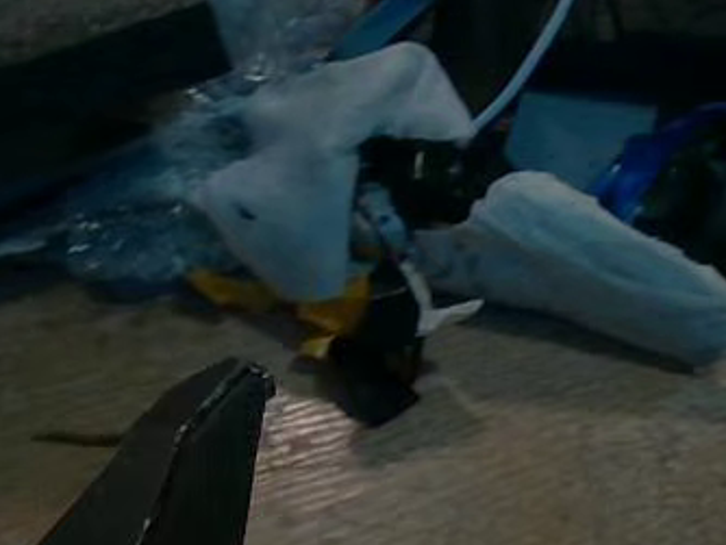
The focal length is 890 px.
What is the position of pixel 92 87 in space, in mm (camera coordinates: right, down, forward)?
(-67, -46, 232)

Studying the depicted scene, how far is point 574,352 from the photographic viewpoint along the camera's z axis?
9.21 inches

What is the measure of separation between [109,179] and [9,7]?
0.05 meters

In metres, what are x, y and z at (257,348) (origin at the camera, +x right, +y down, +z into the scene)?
(-0.026, 0.020, 0.235)

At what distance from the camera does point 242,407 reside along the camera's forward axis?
0.10m

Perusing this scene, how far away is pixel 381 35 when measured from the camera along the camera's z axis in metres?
0.29

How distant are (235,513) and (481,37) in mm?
217

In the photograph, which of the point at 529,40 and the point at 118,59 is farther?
the point at 529,40

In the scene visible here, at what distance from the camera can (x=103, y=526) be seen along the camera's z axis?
0.249ft

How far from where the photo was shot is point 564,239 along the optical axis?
0.728 feet

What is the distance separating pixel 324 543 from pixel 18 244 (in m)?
0.12

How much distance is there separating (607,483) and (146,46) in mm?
154

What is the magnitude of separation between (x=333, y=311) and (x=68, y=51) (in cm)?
9.1

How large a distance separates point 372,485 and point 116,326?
0.09 meters

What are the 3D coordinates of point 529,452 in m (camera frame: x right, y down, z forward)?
(0.039, 0.042, 0.207)

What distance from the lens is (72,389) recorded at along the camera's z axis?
225 mm

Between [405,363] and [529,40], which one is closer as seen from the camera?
[405,363]

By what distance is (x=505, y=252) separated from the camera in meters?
0.23

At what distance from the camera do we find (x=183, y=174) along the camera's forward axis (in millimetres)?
252

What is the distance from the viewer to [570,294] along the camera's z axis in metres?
0.23

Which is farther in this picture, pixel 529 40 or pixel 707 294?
pixel 529 40
